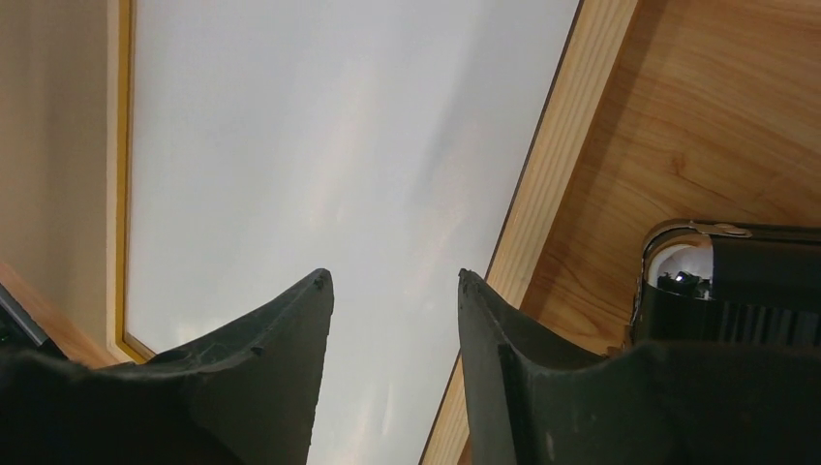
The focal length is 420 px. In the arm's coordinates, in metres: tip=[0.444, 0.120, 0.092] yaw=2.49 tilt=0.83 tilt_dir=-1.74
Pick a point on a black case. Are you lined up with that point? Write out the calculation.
Black case: at (728, 290)
Going straight down, the gripper lands at: (461, 243)
Gap right in the image ≈ 0.099 m
Gap up in the image ≈ 0.009 m, ignoring height (the point only appears below the landing spot because of the viewpoint)
Image right, in the arm's axes = (cos(yaw), sin(yaw)) = (cos(2.49), sin(2.49)) = (-0.795, 0.606)
Image up, in the arm's axes = (-sin(yaw), cos(yaw)) = (-0.606, -0.795)
Move = gap right × image right + gap up × image up = 0.099 × (-0.795, 0.606) + 0.009 × (-0.606, -0.795) = (-0.084, 0.053) m
New position = tip + move = (0.444, 0.120) + (-0.084, 0.053) = (0.360, 0.173) m
Length of the move = √((-0.084)² + 0.053²) = 0.099 m
Lined up (within 0.02 m)? 0.099 ≥ 0.02, so no
